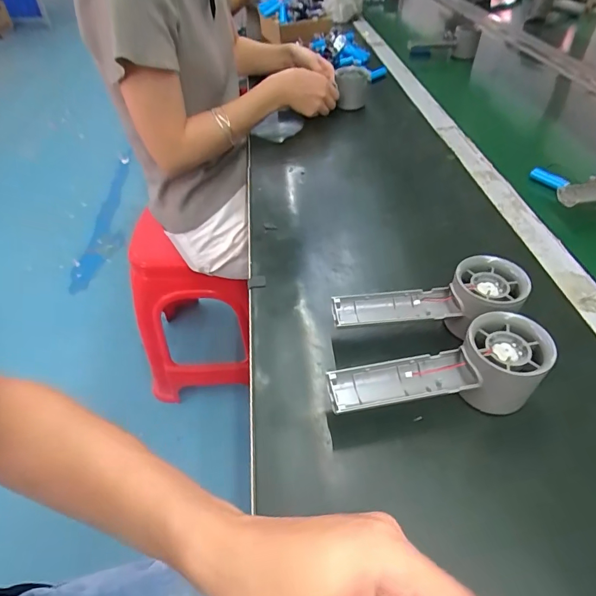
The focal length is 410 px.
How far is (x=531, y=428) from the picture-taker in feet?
0.990

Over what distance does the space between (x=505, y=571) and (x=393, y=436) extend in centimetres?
11.5

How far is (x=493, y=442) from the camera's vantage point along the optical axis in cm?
30.4

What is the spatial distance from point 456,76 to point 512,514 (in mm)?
978

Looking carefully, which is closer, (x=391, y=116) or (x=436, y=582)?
(x=436, y=582)

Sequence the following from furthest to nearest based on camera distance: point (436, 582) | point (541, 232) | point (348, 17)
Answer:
point (348, 17) > point (541, 232) > point (436, 582)

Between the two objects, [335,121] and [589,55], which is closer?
[335,121]

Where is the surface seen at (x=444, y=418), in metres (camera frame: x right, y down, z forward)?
(0.112, 0.092, 0.311)

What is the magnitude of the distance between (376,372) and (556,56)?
1.390 m

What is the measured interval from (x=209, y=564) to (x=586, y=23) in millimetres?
1567

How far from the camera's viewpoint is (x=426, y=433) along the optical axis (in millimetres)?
313

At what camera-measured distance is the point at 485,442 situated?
1.002 ft

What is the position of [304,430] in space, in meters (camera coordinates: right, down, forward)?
(0.005, 0.100, 0.309)

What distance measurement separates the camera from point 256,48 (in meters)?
0.792

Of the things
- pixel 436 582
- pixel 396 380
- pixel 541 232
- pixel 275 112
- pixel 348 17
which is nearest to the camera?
pixel 436 582

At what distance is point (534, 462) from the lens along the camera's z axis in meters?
0.296

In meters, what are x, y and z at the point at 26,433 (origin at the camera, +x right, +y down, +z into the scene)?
(-0.180, 0.090, 0.270)

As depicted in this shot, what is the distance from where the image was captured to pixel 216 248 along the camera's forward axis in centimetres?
76.2

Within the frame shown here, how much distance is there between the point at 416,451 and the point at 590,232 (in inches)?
17.12

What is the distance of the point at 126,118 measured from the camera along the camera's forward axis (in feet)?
1.899

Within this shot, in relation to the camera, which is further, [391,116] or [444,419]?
[391,116]

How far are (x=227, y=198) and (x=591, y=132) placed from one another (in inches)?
53.00

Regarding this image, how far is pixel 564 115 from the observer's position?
1358 millimetres
